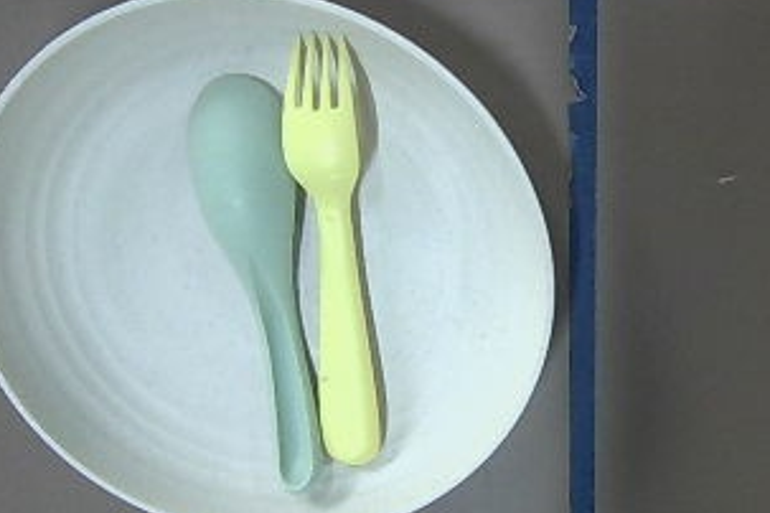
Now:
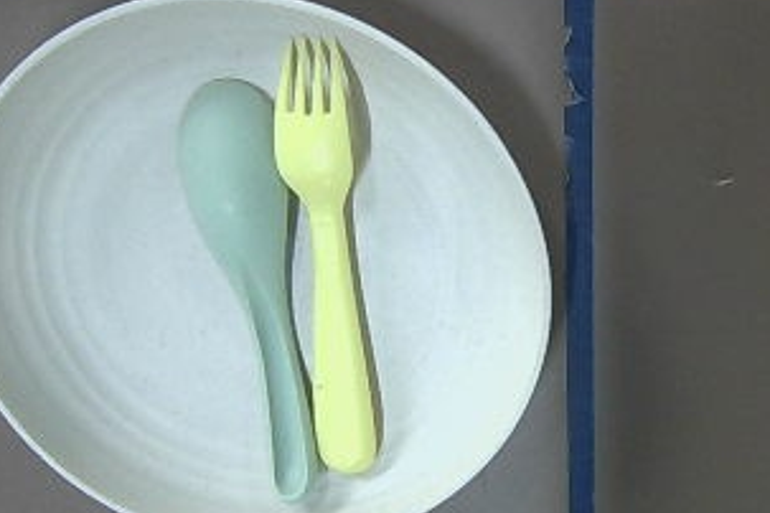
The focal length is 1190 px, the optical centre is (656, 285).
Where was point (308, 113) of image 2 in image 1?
[316, 108]
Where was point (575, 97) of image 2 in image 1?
[580, 95]
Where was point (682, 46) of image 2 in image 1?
[685, 45]
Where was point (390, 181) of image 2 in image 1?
[396, 176]
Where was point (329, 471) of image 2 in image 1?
[333, 462]
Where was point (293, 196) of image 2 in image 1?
[300, 191]
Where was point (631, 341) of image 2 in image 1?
[633, 337]
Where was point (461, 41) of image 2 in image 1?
[467, 39]
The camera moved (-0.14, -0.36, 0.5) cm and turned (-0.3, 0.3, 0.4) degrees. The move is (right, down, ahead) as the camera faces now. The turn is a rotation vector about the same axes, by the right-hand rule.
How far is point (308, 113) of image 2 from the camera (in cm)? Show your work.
In image 1: (316, 108)
Lens distortion: small
Without the rotation = (316, 108) rotated by (0.3, -0.3, -0.4) degrees = (308, 104)
Shift in y = 104 - 113 = -9 px, too small to triangulate
Estimated depth ~ 39.0 cm
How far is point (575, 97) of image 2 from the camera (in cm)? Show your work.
In image 1: (580, 95)
Lens distortion: small
Without the rotation = (580, 95) rotated by (0.3, -0.3, -0.4) degrees = (572, 89)
Shift in y = 89 - 97 = -8 px, too small to triangulate
Estimated depth ~ 40.7 cm
